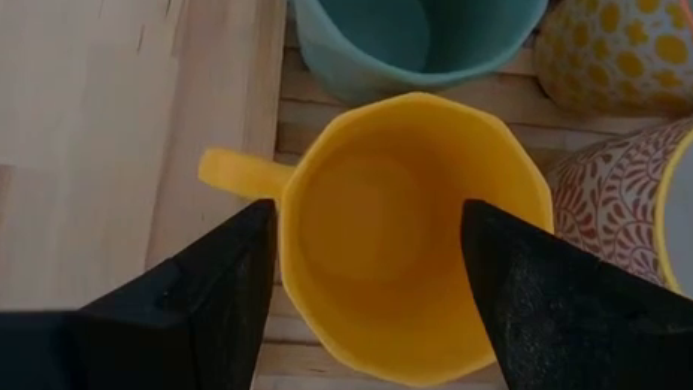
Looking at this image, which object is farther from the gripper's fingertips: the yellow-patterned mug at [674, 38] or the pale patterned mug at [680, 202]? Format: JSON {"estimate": "yellow-patterned mug"}
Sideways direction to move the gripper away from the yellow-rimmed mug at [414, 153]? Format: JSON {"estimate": "left"}
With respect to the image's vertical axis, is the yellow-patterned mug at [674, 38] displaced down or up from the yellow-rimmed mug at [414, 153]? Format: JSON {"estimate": "up"}
